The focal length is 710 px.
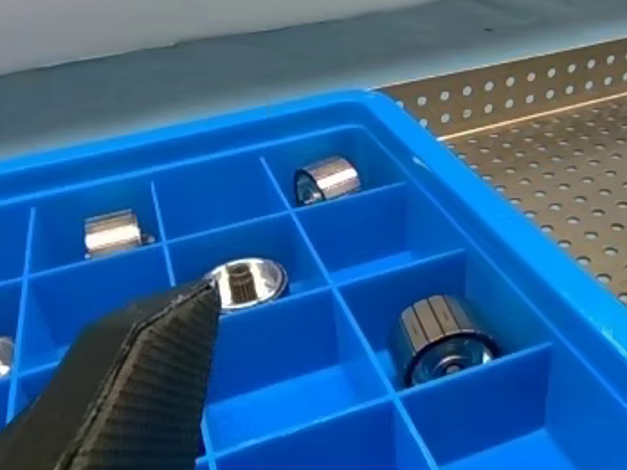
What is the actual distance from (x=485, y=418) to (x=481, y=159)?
0.219 metres

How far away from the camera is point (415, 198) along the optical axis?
306mm

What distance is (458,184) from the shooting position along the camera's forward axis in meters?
0.272

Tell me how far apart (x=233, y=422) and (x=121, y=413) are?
7.48 inches

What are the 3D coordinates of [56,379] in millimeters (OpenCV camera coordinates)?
(-26, 15, 77)

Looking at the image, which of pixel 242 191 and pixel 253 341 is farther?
pixel 242 191

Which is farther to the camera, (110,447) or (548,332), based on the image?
(548,332)

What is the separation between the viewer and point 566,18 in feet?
2.075

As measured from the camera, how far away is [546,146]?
41.6cm

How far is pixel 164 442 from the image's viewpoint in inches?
3.35

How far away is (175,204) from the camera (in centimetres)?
34.4

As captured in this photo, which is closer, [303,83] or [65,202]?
[65,202]

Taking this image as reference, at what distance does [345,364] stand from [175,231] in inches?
4.74

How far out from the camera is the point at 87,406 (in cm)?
7.2

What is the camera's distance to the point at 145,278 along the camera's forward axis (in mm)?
299

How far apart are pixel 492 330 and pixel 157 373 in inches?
7.37

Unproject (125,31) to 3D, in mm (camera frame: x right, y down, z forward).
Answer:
(-172, -187, 658)
